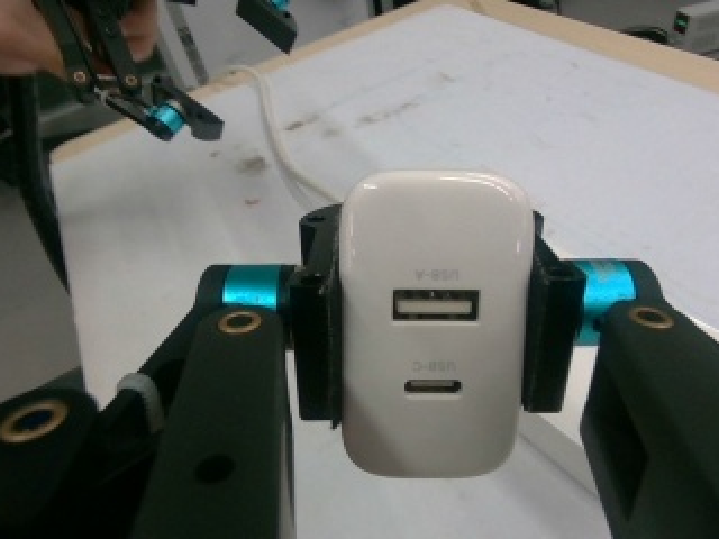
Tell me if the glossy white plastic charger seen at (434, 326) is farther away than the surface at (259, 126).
No.
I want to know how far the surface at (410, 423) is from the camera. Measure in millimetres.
95 millimetres.
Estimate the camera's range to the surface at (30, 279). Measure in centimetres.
135.3 centimetres.
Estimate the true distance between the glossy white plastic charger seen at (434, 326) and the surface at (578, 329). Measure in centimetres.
2.6 centimetres.
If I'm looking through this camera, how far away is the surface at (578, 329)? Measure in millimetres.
88 millimetres.
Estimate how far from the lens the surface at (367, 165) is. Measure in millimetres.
395 millimetres.
